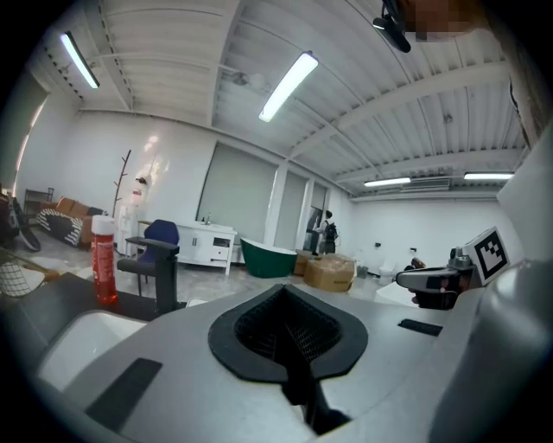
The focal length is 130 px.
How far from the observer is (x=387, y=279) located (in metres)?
2.82

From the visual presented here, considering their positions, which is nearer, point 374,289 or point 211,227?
point 211,227

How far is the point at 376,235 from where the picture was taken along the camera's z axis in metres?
3.80

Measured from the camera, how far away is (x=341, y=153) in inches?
107.93

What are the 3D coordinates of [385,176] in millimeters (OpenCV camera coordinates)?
(2835, -1184, 2898)

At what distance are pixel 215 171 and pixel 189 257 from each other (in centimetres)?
184.0

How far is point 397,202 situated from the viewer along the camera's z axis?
3.34 metres

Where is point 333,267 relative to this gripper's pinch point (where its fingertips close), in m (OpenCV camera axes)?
(0.960, 0.825, 2.157)

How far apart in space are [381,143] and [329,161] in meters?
1.40

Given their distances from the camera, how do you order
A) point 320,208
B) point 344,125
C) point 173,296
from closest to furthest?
point 173,296
point 344,125
point 320,208

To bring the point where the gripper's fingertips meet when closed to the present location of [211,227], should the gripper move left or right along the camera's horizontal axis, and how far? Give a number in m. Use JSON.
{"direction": "left", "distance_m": 1.167}

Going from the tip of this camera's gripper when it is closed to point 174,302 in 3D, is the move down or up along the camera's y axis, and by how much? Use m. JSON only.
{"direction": "down", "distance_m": 0.145}

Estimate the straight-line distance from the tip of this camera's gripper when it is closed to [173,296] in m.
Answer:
0.31

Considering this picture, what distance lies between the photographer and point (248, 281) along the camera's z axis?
6.952 ft

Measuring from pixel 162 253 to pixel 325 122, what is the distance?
2.36 metres

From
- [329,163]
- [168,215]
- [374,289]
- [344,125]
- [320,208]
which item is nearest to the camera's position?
[344,125]

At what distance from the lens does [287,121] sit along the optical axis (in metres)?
2.11

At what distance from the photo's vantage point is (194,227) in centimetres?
188.9

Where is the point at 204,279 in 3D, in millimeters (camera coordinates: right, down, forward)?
(-1182, 916, 1753)

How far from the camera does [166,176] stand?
2.00m

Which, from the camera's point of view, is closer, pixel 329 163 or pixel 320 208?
pixel 329 163

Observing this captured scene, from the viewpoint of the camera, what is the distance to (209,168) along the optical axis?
2536 millimetres

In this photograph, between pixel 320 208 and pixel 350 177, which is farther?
pixel 320 208

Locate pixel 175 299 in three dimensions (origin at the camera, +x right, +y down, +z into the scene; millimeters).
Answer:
(-257, 194, 240)

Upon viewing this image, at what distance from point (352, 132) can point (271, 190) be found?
221.0cm

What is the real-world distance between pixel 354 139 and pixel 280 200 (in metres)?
2.17

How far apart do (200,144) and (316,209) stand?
354.7cm
